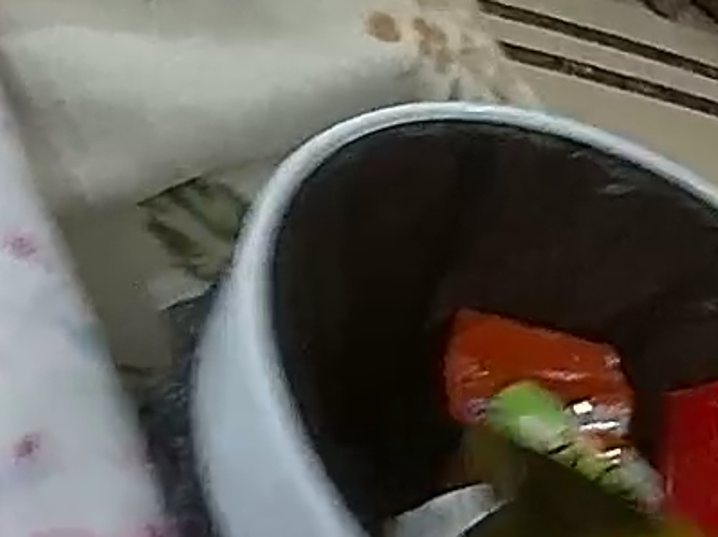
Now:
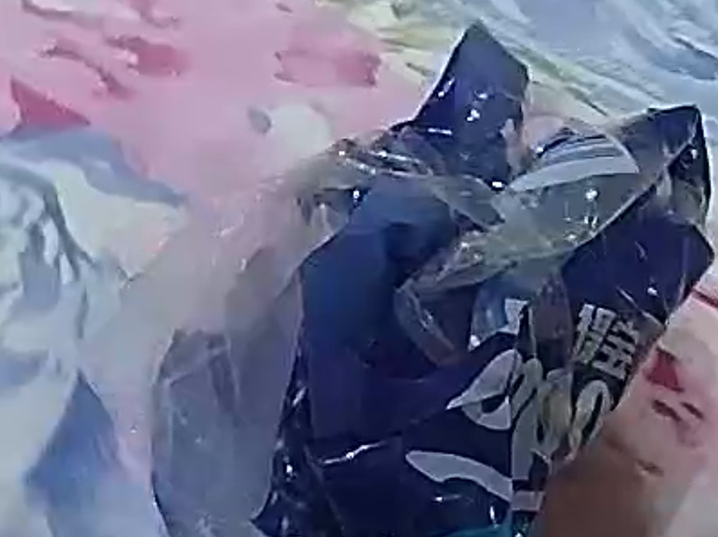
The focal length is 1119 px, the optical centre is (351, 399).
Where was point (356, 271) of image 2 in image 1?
out of view
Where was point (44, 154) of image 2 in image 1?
out of view
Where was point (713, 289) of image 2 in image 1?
out of view
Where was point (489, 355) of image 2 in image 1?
out of view
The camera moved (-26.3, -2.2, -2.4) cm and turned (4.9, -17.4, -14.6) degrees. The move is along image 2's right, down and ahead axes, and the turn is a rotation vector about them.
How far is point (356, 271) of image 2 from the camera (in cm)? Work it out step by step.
In image 1: out of view, so can't triangulate
Depth by eye: about 11.0 cm
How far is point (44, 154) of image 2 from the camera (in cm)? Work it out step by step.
In image 1: out of view, so can't triangulate
Depth by eye: about 19.5 cm
